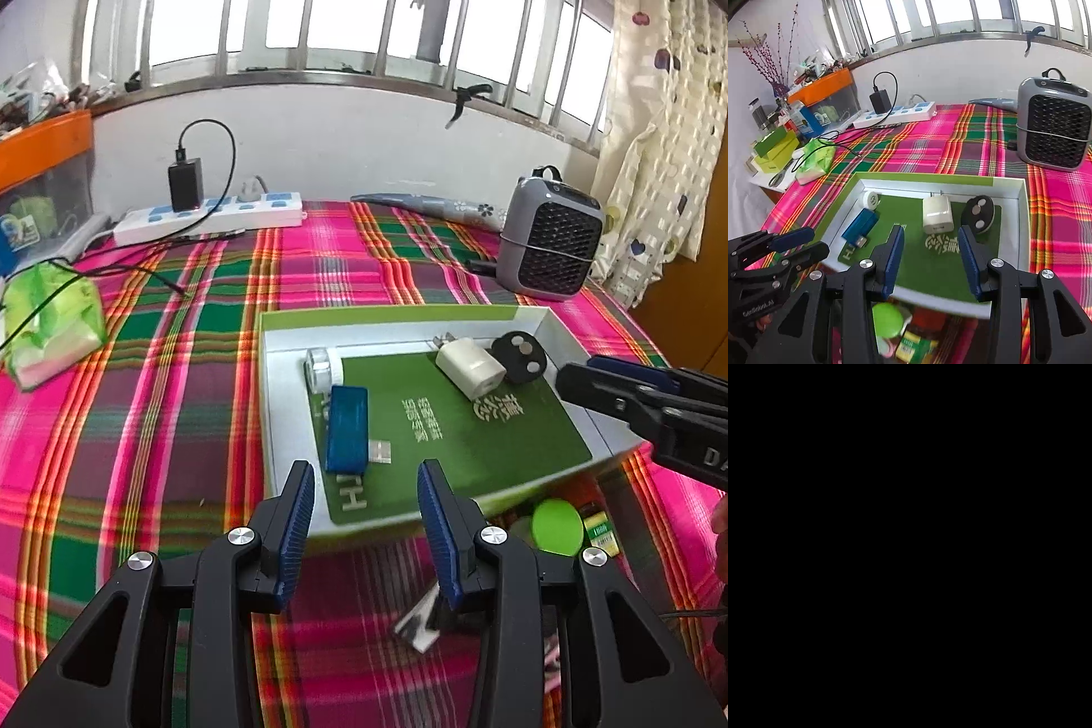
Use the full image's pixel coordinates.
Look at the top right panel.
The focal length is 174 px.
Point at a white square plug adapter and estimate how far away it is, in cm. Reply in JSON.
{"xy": [938, 216], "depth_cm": 18.4}
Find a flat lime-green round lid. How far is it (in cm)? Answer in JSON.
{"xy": [888, 320], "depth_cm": 10.9}
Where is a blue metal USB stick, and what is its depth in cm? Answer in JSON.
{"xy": [860, 223], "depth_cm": 20.4}
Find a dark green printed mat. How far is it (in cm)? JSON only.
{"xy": [945, 268], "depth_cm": 16.1}
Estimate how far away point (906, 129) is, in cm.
40.1
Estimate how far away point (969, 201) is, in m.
0.197
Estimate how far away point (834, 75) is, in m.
0.466
